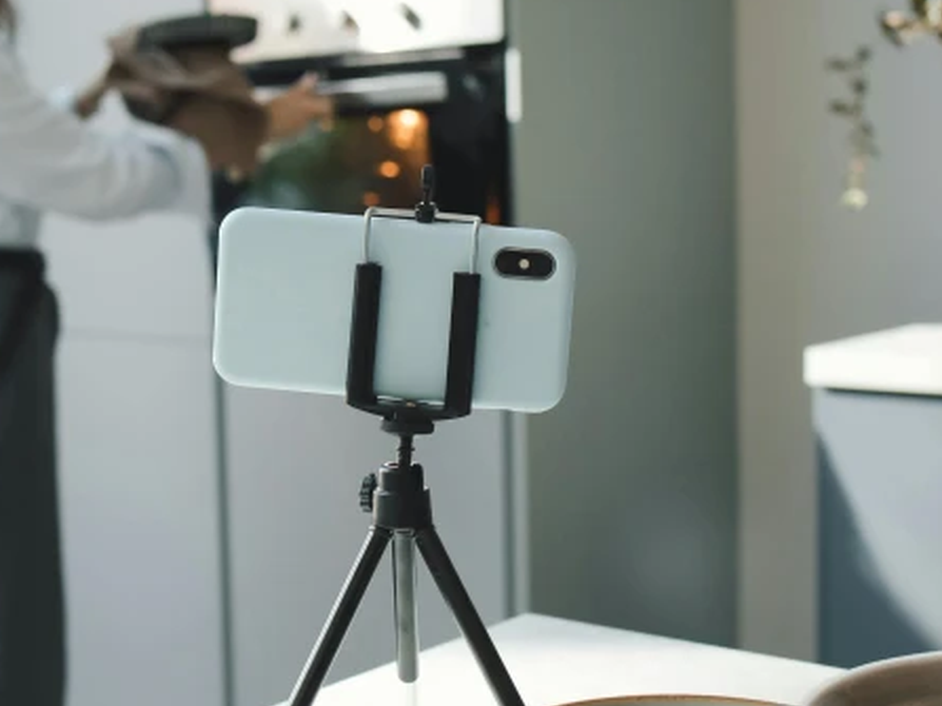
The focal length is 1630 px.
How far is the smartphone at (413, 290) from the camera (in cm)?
77.5
